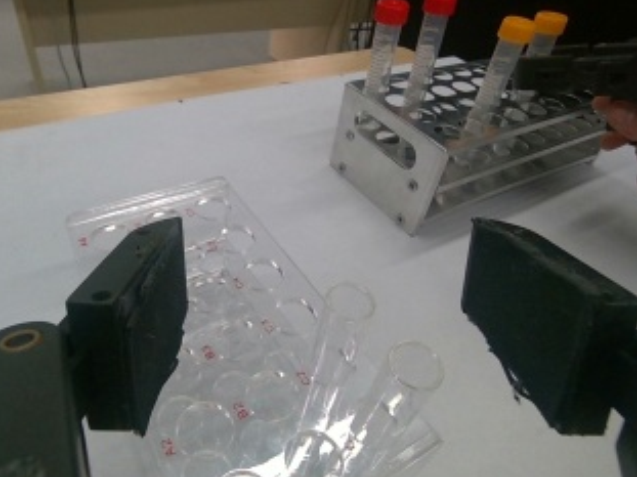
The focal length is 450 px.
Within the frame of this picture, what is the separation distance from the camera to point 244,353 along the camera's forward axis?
6.21 inches

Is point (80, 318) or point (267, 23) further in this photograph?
point (267, 23)

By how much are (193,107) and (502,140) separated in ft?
0.91

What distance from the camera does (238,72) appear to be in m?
0.54

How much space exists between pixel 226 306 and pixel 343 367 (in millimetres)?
50

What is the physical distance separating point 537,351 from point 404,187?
0.24 metres

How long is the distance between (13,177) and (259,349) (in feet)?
0.87

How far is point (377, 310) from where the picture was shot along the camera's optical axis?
0.891 ft

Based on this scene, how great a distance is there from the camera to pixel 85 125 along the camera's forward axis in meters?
0.37

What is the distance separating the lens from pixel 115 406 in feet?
0.23

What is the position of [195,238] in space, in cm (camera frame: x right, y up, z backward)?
(-5.5, 0.0, -19.4)

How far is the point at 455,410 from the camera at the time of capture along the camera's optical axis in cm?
23.2

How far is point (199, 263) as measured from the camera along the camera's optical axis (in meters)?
0.18

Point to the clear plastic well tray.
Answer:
(197, 293)

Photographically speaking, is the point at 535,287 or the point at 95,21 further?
the point at 95,21

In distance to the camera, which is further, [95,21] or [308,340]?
[95,21]

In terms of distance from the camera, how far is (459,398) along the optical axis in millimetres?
237

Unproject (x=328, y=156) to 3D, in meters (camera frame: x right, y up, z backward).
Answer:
(0.008, 0.072, -0.393)
